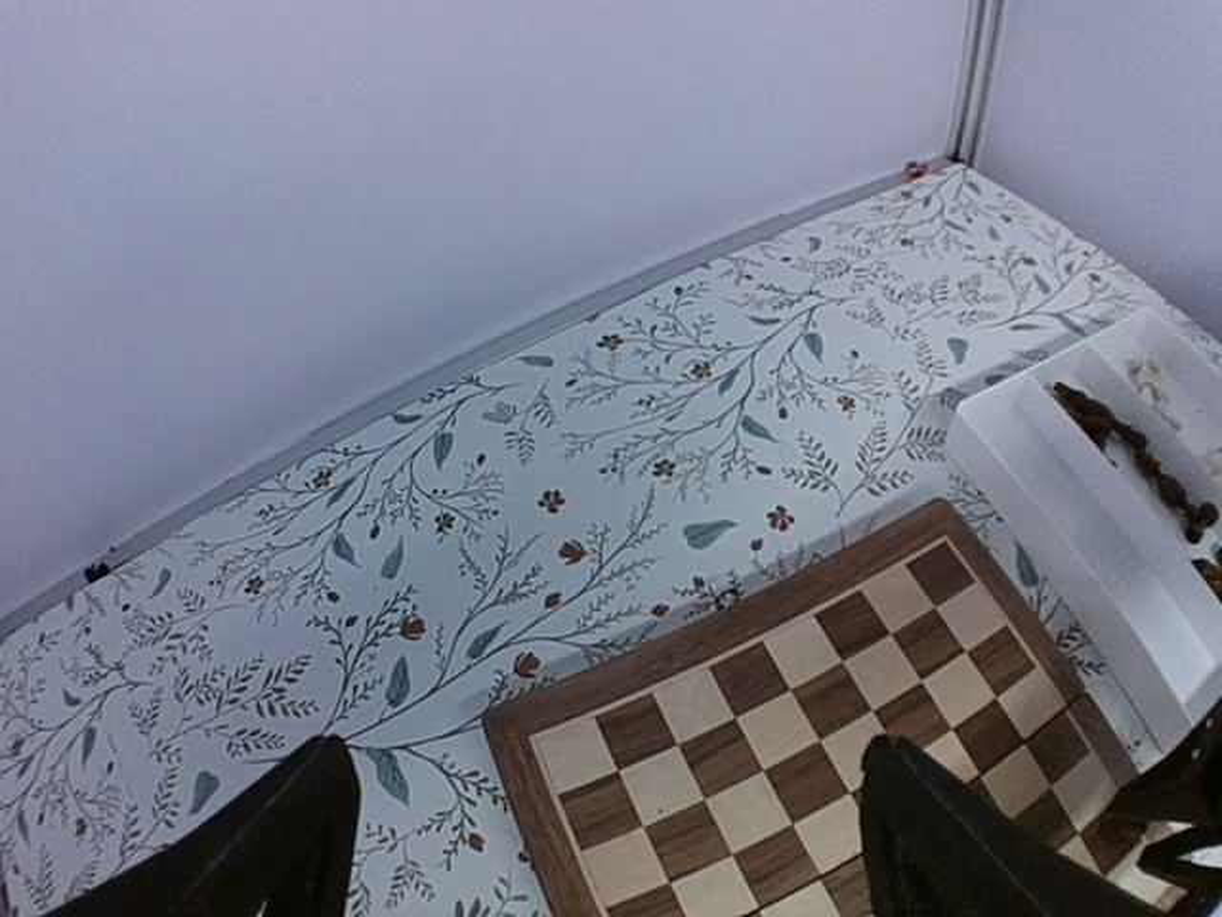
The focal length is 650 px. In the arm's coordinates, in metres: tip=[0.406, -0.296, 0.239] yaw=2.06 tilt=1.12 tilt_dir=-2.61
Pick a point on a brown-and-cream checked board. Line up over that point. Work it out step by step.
Brown-and-cream checked board: pixel (680, 774)
Where the gripper would land: (651, 851)
Error right in the picture ≈ 0.015 m
Error up in the picture ≈ 0.037 m
Picture right, in the arm's axes = (cos(yaw), sin(yaw)) = (cos(2.06), sin(2.06)) = (-0.470, 0.883)
Picture up, in the arm's axes = (-sin(yaw), cos(yaw)) = (-0.883, -0.470)
Move = error right × picture right + error up × picture up = 0.015 × (-0.470, 0.883) + 0.037 × (-0.883, -0.470) = (-0.040, -0.004) m
Target = tip + move = (0.406, -0.296) + (-0.040, -0.004) = (0.366, -0.300) m
Distance to move = √((-0.040)² + (-0.004)²) = 0.040 m
Already lined up (within 0.02 m)? 0.040 ≥ 0.02, so no
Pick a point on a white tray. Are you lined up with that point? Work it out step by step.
White tray: pixel (1079, 507)
Where the gripper would land: (651, 851)
Error right in the picture ≈ 0.294 m
Error up in the picture ≈ 0.172 m
Picture right, in the arm's axes = (cos(yaw), sin(yaw)) = (cos(2.06), sin(2.06)) = (-0.470, 0.883)
Picture up, in the arm's axes = (-sin(yaw), cos(yaw)) = (-0.883, -0.470)
Move = error right × picture right + error up × picture up = 0.294 × (-0.470, 0.883) + 0.172 × (-0.883, -0.470) = (-0.290, 0.179) m
Target = tip + move = (0.406, -0.296) + (-0.290, 0.179) = (0.116, -0.117) m
Distance to move = √((-0.290)² + 0.179²) = 0.341 m
Lined up (within 0.02 m)? 0.341 ≥ 0.02, so no
